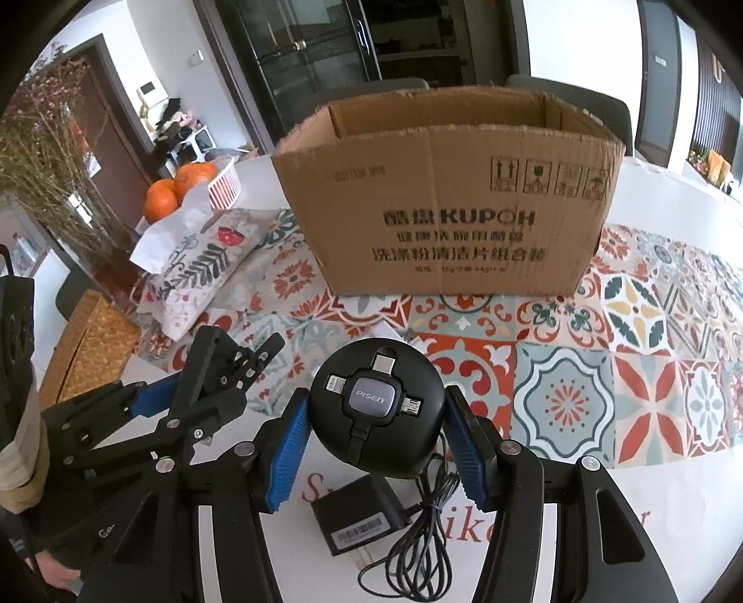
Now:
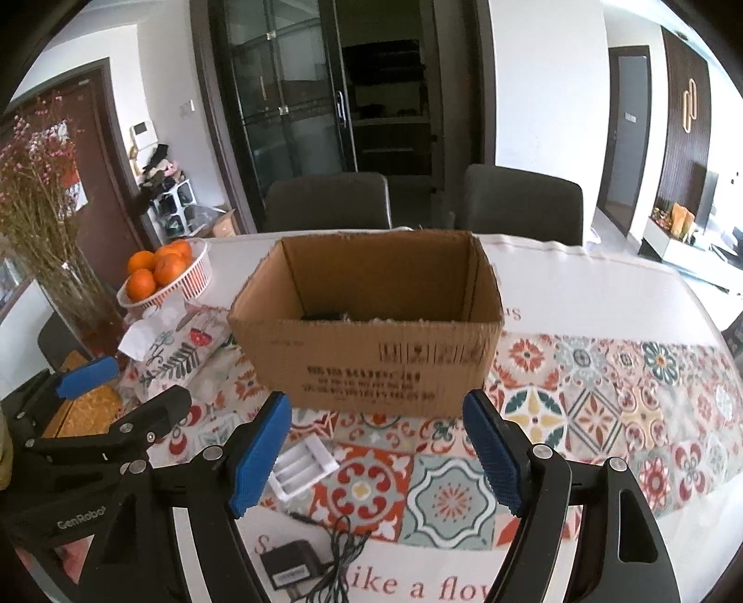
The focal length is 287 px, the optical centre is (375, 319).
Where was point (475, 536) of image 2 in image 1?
[597, 450]
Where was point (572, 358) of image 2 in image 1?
[655, 253]
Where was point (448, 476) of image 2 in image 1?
[559, 370]
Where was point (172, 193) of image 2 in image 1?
[190, 141]
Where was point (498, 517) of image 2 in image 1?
[617, 424]
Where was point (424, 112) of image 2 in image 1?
[446, 45]
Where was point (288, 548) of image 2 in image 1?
[352, 491]
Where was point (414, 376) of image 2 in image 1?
[528, 217]
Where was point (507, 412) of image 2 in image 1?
[607, 297]
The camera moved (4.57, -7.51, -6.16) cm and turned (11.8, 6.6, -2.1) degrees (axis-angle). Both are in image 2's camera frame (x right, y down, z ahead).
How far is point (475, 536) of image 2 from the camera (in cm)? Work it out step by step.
In image 1: (597, 450)
Lens distortion: too large to triangulate
Depth by eye ~ 20.1 cm
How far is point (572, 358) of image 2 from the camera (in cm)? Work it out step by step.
In image 1: (655, 253)
Lens distortion: too large to triangulate
Depth by eye ~ 33.0 cm
